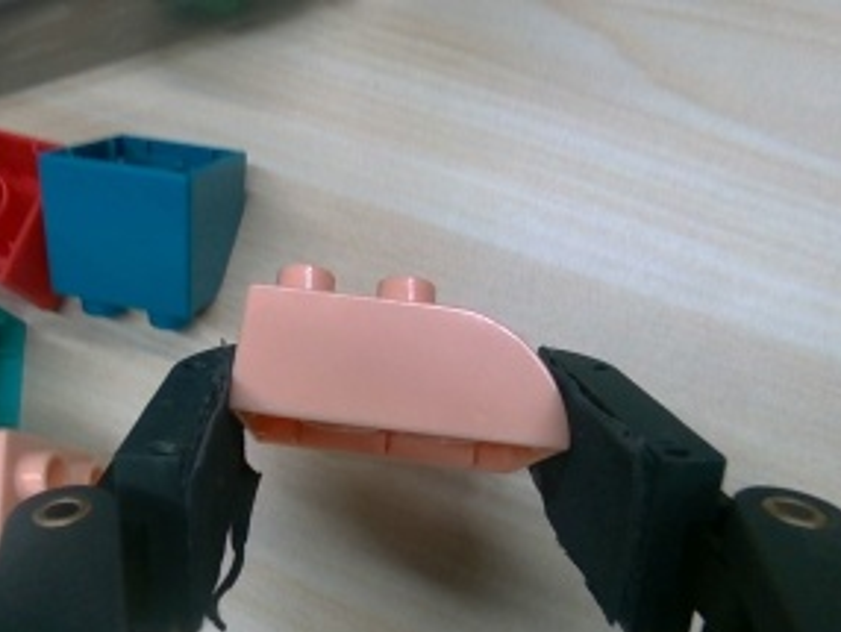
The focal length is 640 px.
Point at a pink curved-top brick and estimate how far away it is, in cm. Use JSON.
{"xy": [389, 374], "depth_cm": 8.2}
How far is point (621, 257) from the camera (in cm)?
13.8
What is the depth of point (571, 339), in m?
0.13
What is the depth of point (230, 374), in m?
0.09
